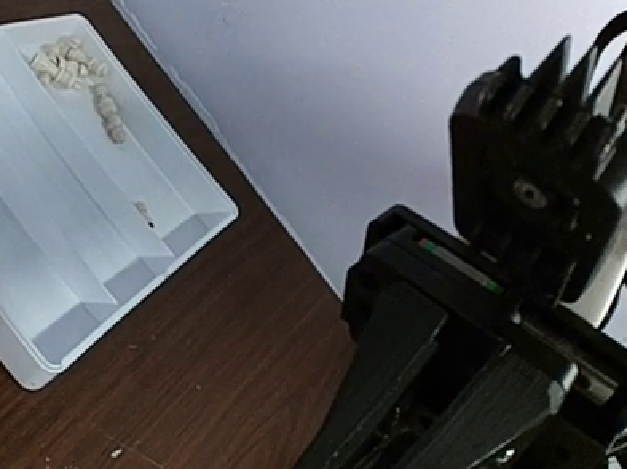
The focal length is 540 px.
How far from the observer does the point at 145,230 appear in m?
0.429

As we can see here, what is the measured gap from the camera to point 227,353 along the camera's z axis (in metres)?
0.467

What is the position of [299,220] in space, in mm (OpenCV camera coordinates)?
(-19, -18, 697)

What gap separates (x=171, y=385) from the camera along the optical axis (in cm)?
40.2

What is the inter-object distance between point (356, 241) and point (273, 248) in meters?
0.124

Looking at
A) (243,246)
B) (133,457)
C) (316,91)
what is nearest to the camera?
(133,457)

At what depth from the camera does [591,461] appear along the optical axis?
0.143 m

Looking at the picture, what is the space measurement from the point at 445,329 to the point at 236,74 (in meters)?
0.585

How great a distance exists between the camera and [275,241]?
621 mm

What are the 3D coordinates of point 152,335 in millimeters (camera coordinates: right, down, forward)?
(-130, 82, 416)

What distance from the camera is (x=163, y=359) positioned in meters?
0.409

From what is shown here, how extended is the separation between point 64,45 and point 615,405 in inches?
21.40

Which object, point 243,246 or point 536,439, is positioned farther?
point 243,246

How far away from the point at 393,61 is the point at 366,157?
120mm

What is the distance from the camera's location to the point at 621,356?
132mm

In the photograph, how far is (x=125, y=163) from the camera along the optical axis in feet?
1.602

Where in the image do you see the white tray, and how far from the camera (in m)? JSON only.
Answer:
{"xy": [18, 195], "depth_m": 0.374}

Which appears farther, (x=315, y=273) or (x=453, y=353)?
(x=315, y=273)
